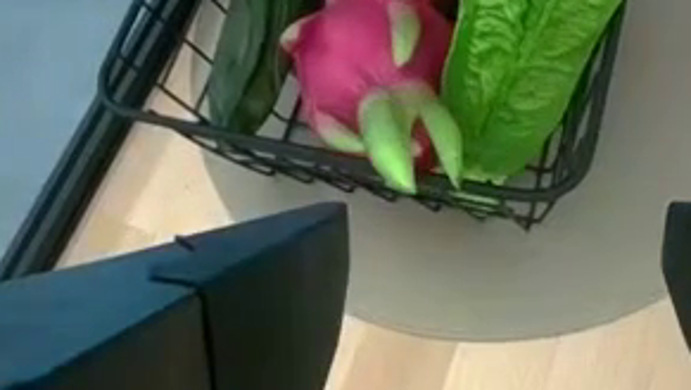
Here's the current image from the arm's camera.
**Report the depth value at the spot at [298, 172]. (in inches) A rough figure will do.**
The spot at [298, 172] sits about 18 inches away.

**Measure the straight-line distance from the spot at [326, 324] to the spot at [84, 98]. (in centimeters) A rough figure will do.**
Roughly 151 centimeters in a straight line.

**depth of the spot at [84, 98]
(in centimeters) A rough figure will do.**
Around 152 centimeters.

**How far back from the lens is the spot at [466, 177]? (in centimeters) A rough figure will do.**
It's roughly 38 centimeters from the lens.

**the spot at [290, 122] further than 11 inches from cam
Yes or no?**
yes

